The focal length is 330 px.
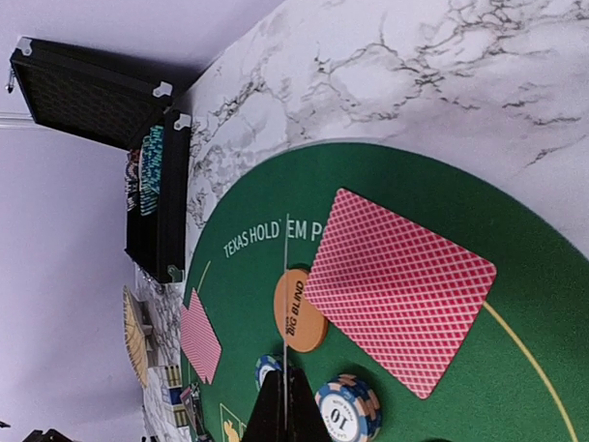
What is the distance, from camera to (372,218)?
148 mm

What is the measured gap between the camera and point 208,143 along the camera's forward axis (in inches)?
12.88

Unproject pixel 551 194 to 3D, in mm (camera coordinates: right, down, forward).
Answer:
(84, -8, 87)

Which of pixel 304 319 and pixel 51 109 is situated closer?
pixel 304 319

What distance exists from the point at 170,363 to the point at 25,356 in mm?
490

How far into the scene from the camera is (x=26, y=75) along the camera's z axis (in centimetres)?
29.8

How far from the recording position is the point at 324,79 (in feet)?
0.597

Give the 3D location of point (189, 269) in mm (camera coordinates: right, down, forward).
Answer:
(-121, 56, 368)

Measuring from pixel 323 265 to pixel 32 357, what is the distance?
0.826 m

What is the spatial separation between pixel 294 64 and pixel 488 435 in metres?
0.230

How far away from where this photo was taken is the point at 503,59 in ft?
0.320

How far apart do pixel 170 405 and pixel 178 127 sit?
369 millimetres

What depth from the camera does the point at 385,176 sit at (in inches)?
5.66

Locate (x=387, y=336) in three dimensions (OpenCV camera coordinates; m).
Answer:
(0.041, 0.051, 0.137)

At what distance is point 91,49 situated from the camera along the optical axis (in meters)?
0.299

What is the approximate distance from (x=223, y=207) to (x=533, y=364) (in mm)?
250

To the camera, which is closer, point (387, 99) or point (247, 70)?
point (387, 99)

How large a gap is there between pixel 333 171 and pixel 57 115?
532 millimetres

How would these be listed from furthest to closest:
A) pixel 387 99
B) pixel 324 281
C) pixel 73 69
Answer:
pixel 73 69, pixel 324 281, pixel 387 99

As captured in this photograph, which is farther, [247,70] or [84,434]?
[84,434]

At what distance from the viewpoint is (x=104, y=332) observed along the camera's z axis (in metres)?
0.698

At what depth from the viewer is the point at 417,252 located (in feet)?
0.421

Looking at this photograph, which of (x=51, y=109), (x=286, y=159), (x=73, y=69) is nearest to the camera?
(x=286, y=159)
